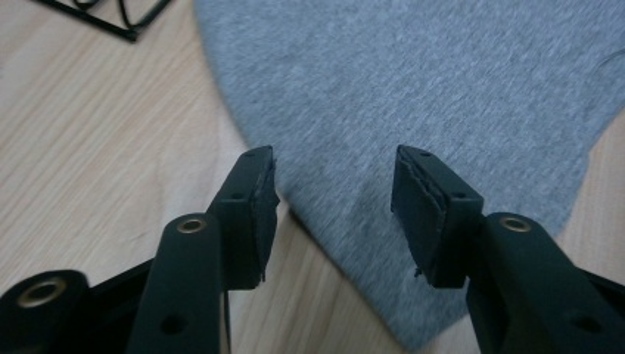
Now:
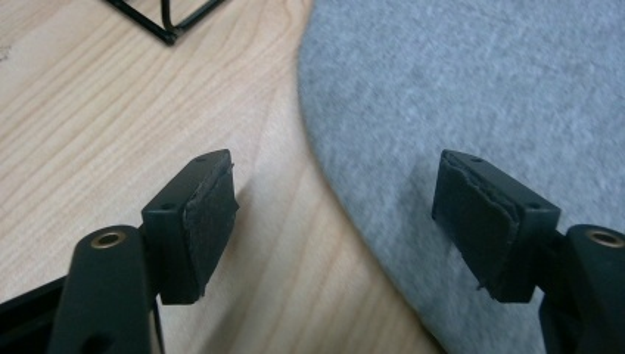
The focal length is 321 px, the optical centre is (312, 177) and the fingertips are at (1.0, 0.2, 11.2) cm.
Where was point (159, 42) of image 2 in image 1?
[124, 41]
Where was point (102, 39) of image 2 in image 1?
[76, 47]
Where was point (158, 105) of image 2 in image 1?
[131, 90]
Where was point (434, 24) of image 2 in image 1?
out of view
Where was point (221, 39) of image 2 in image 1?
[176, 29]
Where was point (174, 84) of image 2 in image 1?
[142, 72]
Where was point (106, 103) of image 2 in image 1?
[89, 97]
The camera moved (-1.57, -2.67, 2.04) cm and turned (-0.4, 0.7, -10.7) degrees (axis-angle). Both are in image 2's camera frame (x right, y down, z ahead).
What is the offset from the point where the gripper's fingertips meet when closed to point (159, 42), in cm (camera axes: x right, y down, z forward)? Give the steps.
In image 1: (124, 41)
Lens distortion: small
Corrected for the turn = (124, 41) rotated by (0.4, -0.7, 10.7) degrees = (147, 4)
Parallax in y = 4 − 42 = -38 px
Pixels from centre = 4 − 177 = -173 px
Depth = (focal length × move down − pixels from centre × move ahead) ÷ parallax = (321 × (-2.67) − (-173) × 2.04) ÷ (-38) = (-857.07 − (-352.92)) ÷ (-38) = -504.15 ÷ (-38) = 13.3 cm
Right of the camera = (x − centre x) × depth ÷ focal length = (159 − 312) × 13.3 ÷ 321 = -6.3 cm
Down from the camera = (y − centre y) × depth ÷ focal length = (42 − 177) × 13.3 ÷ 321 = -5.6 cm
From the fingertips = (right, down, depth) − fingertips = (-6.3, -5.6, 13.3) − (1.0, 0.2, 11.2) = (-7.3, -5.8, 2.1) cm
Between the fingers? no
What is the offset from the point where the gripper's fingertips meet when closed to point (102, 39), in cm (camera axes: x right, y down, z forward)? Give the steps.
In image 1: (76, 47)
Lens distortion: small
Corrected for the turn = (76, 47) rotated by (0.4, -0.7, 10.7) degrees = (98, 1)
Parallax in y = 1 − 39 = -38 px
Pixels from centre = 1 − 177 = -176 px
Depth = (focal length × move down − pixels from centre × move ahead) ÷ parallax = (321 × (-2.67) − (-176) × 2.04) ÷ (-38) = (-857.07 − (-359.04)) ÷ (-38) = -498.03 ÷ (-38) = 13.1 cm
Right of the camera = (x − centre x) × depth ÷ focal length = (102 − 312) × 13.1 ÷ 321 = -8.6 cm
Down from the camera = (y − centre y) × depth ÷ focal length = (39 − 177) × 13.1 ÷ 321 = -5.6 cm
From the fingertips = (right, down, depth) − fingertips = (-8.6, -5.6, 13.1) − (1.0, 0.2, 11.2) = (-9.6, -5.8, 1.9) cm
Between the fingers? no
